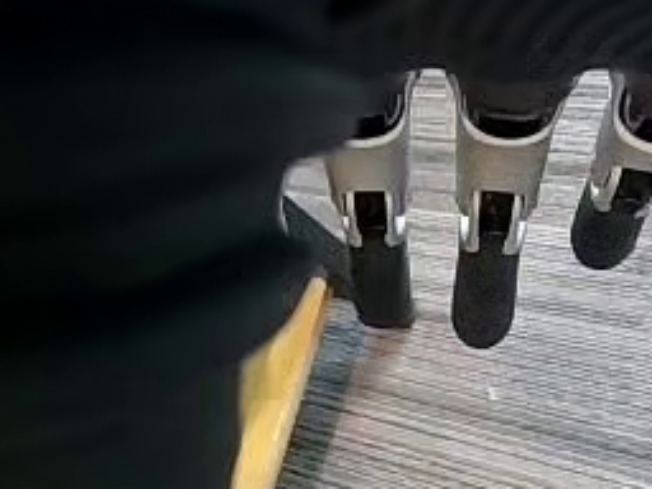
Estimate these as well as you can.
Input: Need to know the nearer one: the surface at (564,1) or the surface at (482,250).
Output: The surface at (564,1)
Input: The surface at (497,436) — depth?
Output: 56.3 cm
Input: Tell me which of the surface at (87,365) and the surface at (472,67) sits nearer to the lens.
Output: The surface at (87,365)
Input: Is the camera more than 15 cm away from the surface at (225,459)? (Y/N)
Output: N
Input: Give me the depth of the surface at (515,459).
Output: 55.1 cm
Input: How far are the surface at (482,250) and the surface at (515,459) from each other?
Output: 43.6 cm
